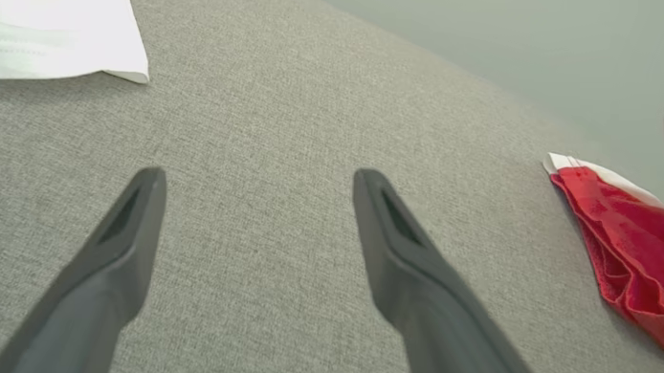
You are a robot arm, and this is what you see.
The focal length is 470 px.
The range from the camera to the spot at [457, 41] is 790 mm.
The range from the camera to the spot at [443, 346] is 73 mm.
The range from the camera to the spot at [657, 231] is 320 mm.
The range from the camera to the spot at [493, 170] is 335 mm.
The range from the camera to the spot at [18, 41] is 178 mm.
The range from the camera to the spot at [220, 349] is 177 mm.
